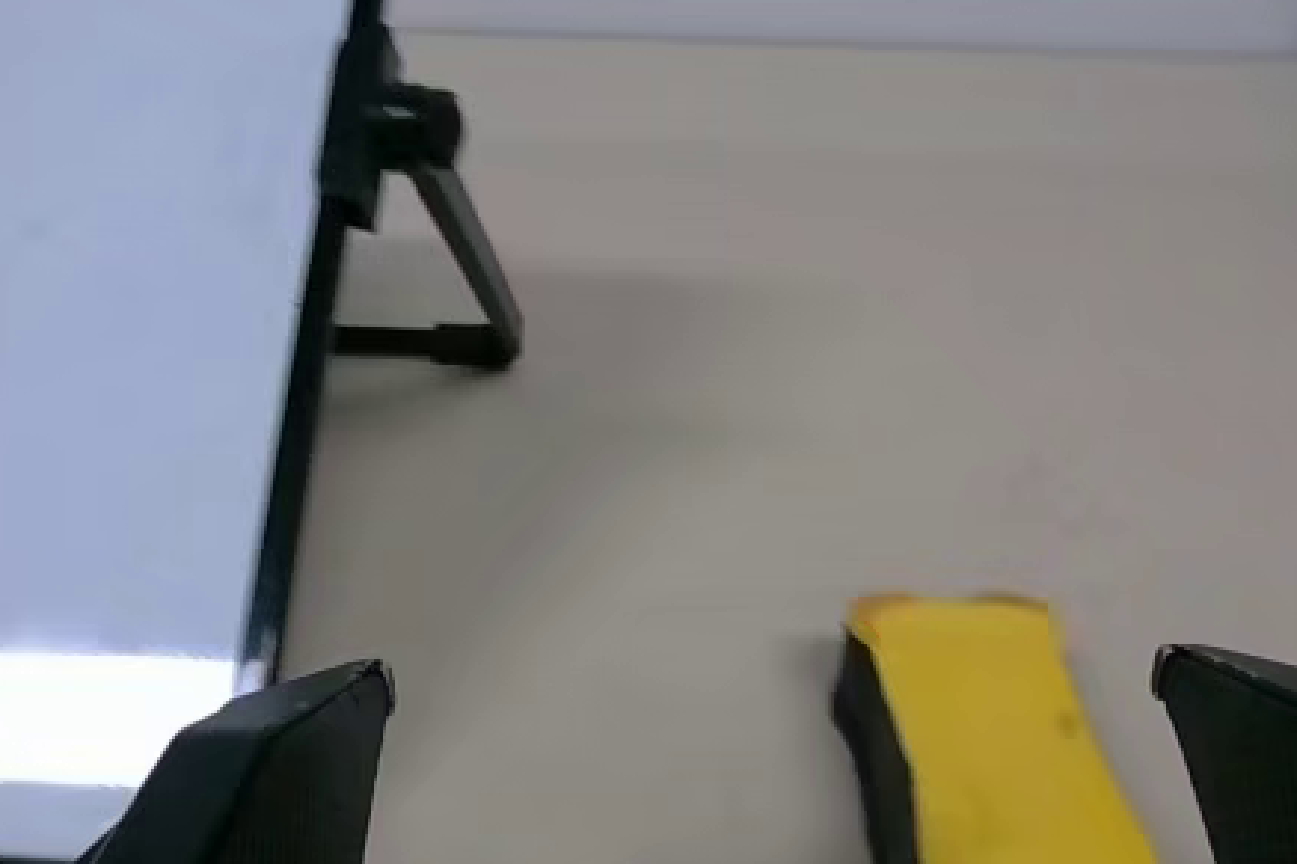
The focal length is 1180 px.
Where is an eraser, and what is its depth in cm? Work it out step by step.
Pixel: (998, 776)
Opposite edges: (863, 819), (1111, 771)
Size in pixels = √((1111 − 863)² + (819 − 771)²) = 253 px
True size ≈ 4.0 cm
Distance from the camera = focal length × true size ÷ size in pixels = 1180 × 4.0 ÷ 253 = 18.7 cm
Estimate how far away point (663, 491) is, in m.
0.263
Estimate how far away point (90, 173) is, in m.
0.200
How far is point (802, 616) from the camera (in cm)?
23.6
